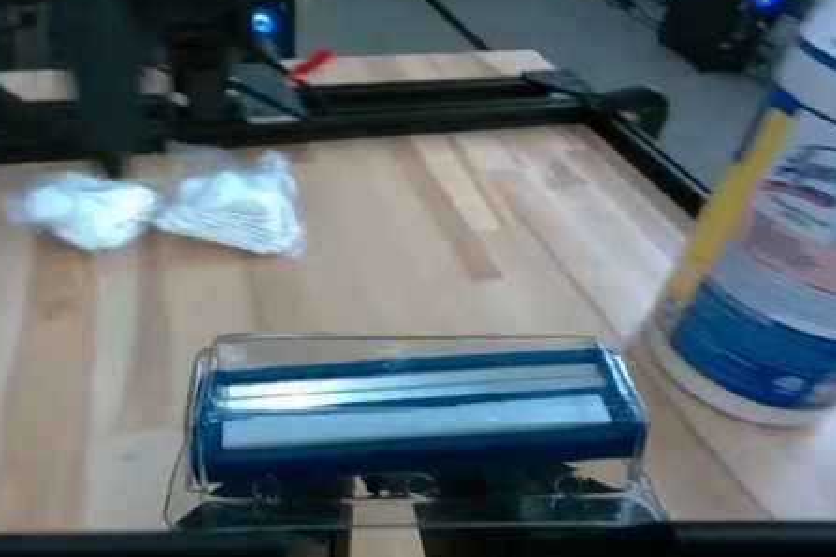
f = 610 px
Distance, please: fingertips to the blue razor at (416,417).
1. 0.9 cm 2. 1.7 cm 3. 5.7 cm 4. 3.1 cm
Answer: 3. 5.7 cm
